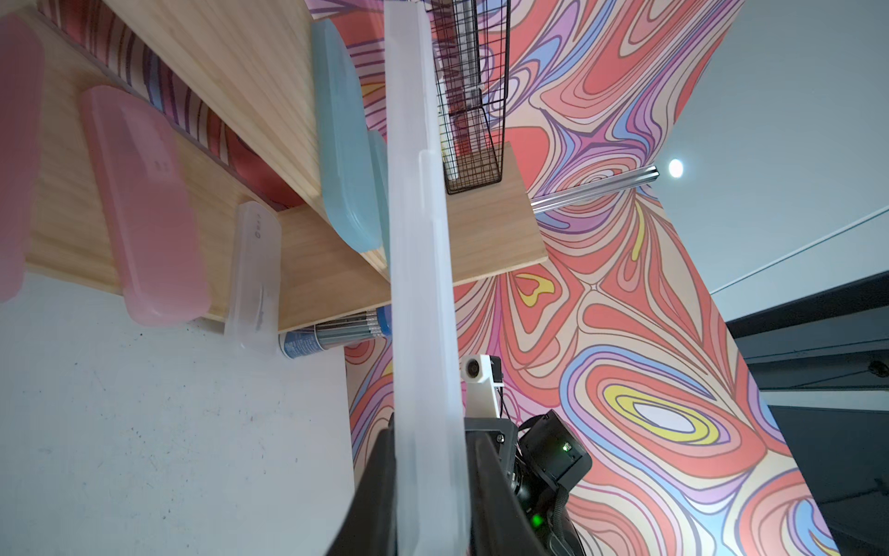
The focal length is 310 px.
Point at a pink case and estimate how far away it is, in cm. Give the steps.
Pixel: (153, 230)
Edges: (120, 90), (174, 323)
Apparent size = √((174 − 120)² + (323 − 90)²) = 239 px
True size ≈ 21.7 cm
Distance = focal length × true size ÷ apparent size = 310 × 21.7 ÷ 239 = 28.1 cm
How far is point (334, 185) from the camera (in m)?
0.23
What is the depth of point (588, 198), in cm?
89.9
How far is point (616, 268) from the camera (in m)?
0.82
